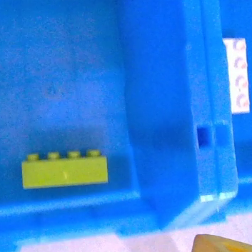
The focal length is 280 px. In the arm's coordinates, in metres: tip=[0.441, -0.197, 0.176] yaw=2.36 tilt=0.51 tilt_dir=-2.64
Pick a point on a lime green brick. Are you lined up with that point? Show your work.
Lime green brick: at (65, 171)
Spot straight below the gripper: (60, 192)
Error right in the picture ≈ 0.002 m
Error up in the picture ≈ 0.019 m
Picture right, in the arm's axes = (cos(yaw), sin(yaw)) = (cos(2.36), sin(2.36)) = (-0.710, 0.704)
Picture up, in the arm's axes = (-sin(yaw), cos(yaw)) = (-0.704, -0.710)
Move = error right × picture right + error up × picture up = 0.002 × (-0.710, 0.704) + 0.019 × (-0.704, -0.710) = (-0.015, -0.012) m
New position = tip + move = (0.441, -0.197) + (-0.015, -0.012) = (0.426, -0.209) m
Distance to move = √((-0.015)² + (-0.012)²) = 0.019 m
Lined up (within 0.02 m)? 0.019 < 0.02, so yes
